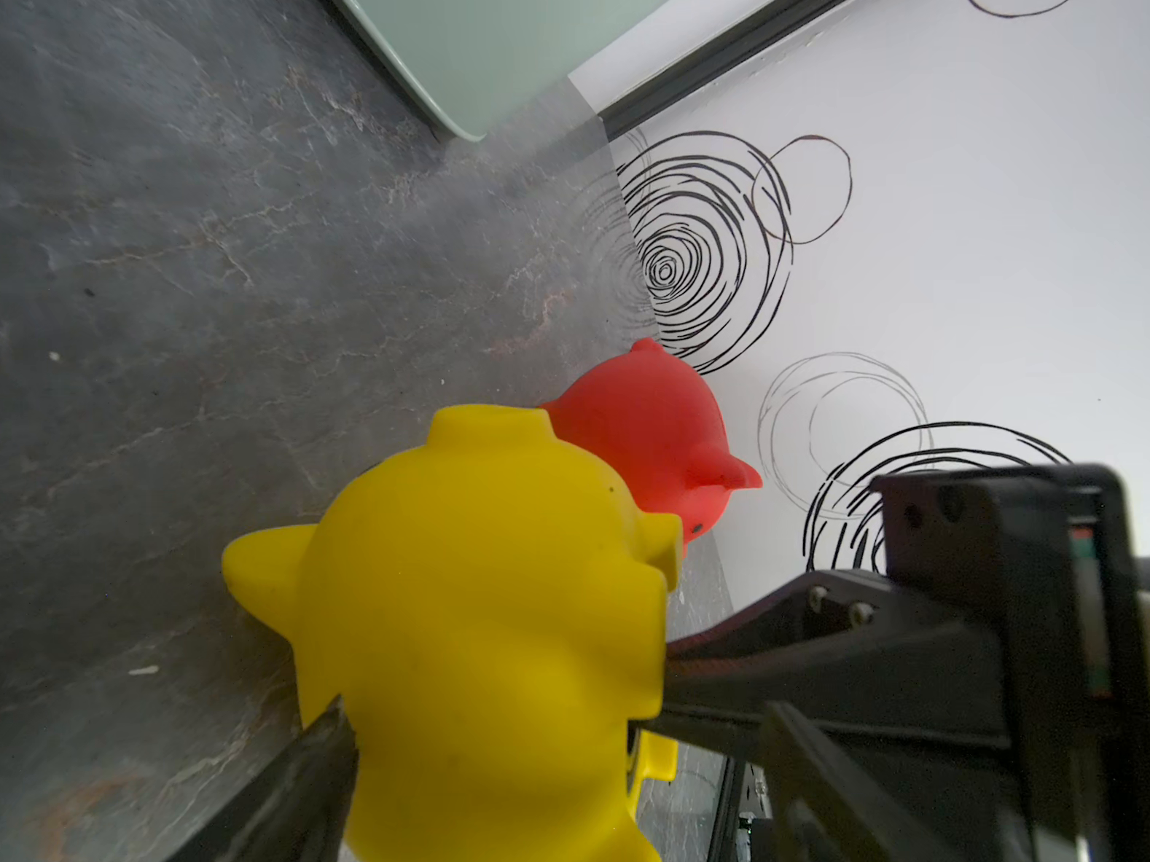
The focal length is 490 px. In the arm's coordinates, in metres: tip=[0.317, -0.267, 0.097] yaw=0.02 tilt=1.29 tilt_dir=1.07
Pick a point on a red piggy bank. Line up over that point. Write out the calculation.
Red piggy bank: at (640, 411)
Spot straight below the gripper: (555, 719)
Error right in the image ≈ 0.121 m
Error up in the image ≈ 0.141 m
Image right, in the arm's axes = (cos(yaw), sin(yaw)) = (cos(0.02), sin(0.02)) = (1.000, 0.020)
Image up, in the arm's axes = (-sin(yaw), cos(yaw)) = (-0.020, 1.000)
Move = error right · image right + error up · image up = 0.121 · (1.000, 0.020) + 0.141 · (-0.020, 1.000) = (0.118, 0.143) m
Target = tip + move = (0.317, -0.267) + (0.118, 0.143) = (0.435, -0.124) m
Length of the move = √(0.118² + 0.143²) = 0.185 m
Already lined up (within 0.02 m)? 0.185 ≥ 0.02, so no
